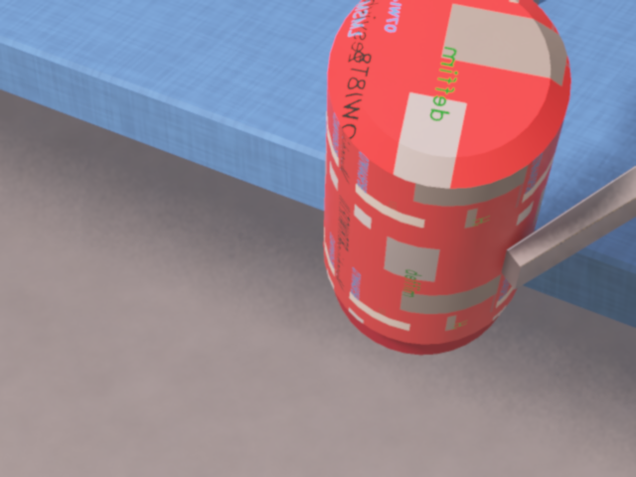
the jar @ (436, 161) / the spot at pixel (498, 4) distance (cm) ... 5
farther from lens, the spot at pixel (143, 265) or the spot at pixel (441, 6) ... spot at pixel (143, 265)
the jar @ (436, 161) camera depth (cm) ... 53
